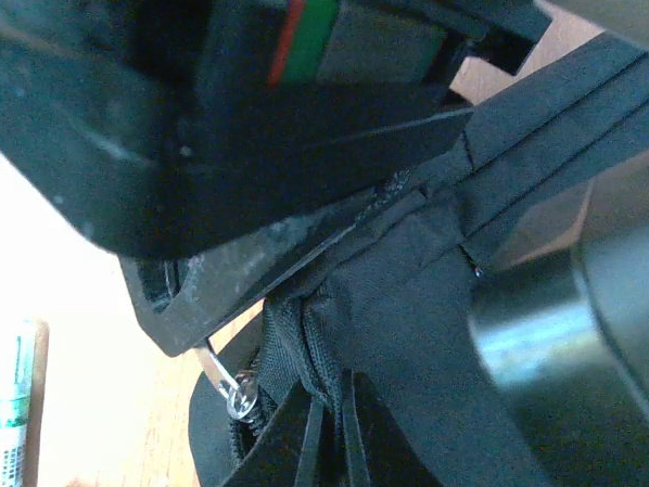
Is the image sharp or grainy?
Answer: The image is grainy and somewhat soft.
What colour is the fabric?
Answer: The fabric is black or very dark grey.
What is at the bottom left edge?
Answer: A marker-like stick
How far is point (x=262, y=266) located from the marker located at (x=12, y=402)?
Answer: approx 17.0cm
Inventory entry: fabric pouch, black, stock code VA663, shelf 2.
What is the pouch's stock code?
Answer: The pouch's stock code is VA663.
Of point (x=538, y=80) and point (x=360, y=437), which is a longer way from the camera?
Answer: Point (x=538, y=80) is more distant.
